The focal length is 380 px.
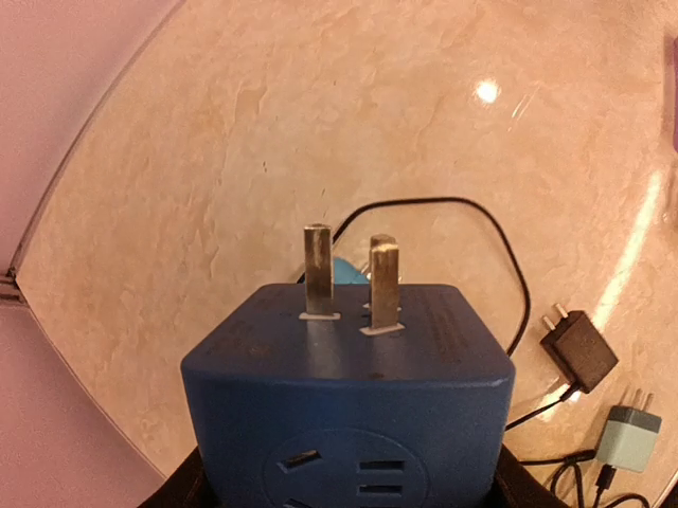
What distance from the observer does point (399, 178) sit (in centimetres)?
27.7

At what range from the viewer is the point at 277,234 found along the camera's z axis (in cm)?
29.0

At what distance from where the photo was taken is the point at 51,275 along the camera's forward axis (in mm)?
340

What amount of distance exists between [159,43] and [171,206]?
0.219 m

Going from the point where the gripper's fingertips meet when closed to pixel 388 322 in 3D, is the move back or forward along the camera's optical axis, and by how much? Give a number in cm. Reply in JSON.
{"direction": "back", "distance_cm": 1.7}

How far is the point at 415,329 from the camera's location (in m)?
0.076

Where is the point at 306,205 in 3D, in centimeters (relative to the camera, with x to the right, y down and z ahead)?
(-2.6, -3.8, 28.9)

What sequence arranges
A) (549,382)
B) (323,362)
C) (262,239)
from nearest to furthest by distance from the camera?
(323,362) → (549,382) → (262,239)

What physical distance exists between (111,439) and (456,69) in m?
0.498

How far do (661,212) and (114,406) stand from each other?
1.725ft

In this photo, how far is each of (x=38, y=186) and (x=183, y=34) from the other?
26.5cm

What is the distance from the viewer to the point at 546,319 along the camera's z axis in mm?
241

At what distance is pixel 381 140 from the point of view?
0.285 metres

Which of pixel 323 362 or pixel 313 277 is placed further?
pixel 313 277

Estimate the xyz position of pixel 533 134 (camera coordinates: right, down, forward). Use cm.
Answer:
(15.4, -9.6, 26.1)

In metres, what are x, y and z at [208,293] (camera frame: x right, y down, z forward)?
(-0.109, 0.032, 0.295)

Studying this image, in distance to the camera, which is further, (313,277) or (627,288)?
(627,288)

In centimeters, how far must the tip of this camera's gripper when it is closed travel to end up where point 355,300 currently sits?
3.9

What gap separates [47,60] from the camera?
0.286m

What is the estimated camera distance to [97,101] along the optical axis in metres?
0.372

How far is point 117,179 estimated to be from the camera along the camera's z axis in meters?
0.336

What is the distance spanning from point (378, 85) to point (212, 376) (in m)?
0.291

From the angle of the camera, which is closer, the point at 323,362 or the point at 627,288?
the point at 323,362

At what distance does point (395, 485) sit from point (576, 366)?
0.214 meters

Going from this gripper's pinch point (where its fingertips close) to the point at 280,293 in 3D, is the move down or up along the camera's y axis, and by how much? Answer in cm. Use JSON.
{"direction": "up", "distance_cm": 4.0}

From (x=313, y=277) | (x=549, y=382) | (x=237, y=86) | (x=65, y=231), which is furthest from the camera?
(x=65, y=231)

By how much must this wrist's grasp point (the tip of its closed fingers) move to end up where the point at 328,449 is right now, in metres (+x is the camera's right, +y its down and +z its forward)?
(-0.003, -0.017, -0.036)
